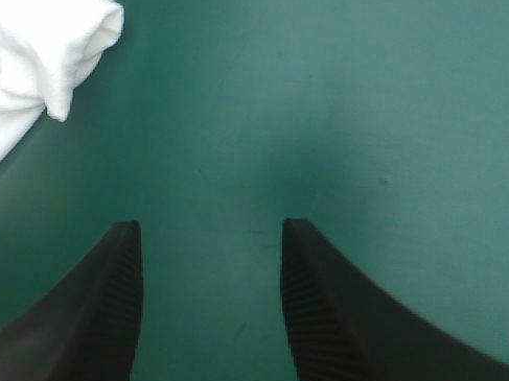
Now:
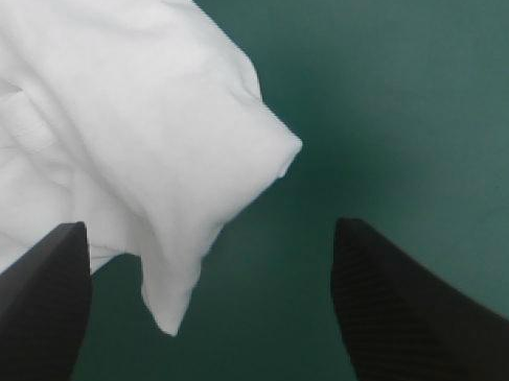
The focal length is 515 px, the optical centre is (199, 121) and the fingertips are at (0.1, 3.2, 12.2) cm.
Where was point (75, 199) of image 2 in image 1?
[3, 71]
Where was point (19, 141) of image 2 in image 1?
out of view
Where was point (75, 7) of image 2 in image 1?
out of view
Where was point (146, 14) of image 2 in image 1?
out of view
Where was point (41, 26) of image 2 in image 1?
out of view
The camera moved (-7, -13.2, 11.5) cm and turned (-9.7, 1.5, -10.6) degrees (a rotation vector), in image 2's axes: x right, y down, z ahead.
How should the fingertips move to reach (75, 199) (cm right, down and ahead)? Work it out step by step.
In image 1: (3, 71)
Lens distortion: small
Corrected for the turn = (3, 71) rotated by (9.7, -1.5, 10.6) degrees = (1, -59)
Parallax in y = -59 - 199 = -258 px
Pixels from centre = -59 - 121 = -180 px
Depth = (focal length * move down - pixels from centre * move ahead) / parallax = (515 * (-13.2) - (-180) * 11.5) / (-258) = (-6798 - (-2070)) / (-258) = -4728 / (-258) = 18.3 cm
Right of the camera = (x - centre x) * depth / focal length = (75 - 199) * 18.3 / 515 = -4.4 cm
Down from the camera = (y - centre y) * depth / focal length = (199 - 121) * 18.3 / 515 = 2.8 cm
Offset = (right, down, depth) - fingertips = (-4.4, 2.8, 18.3) - (0.1, 3.2, 12.2) = (-4.5, -0.4, 6.1) cm
Between the fingers? no
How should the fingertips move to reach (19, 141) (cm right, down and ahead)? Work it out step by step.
In image 1: out of view, so can't triangulate
Depth by eye: about 17.5 cm
Right of the camera = (x - centre x) * depth / focal length = (19 - 199) * 17.5 / 515 = -6.1 cm
Down from the camera = (y - centre y) * depth / focal length = (141 - 121) * 17.5 / 515 = 0.7 cm
Offset = (right, down, depth) - fingertips = (-6.1, 0.7, 17.5) - (0.1, 3.2, 12.2) = (-6.2, -2.5, 5.3) cm
Between the fingers? no
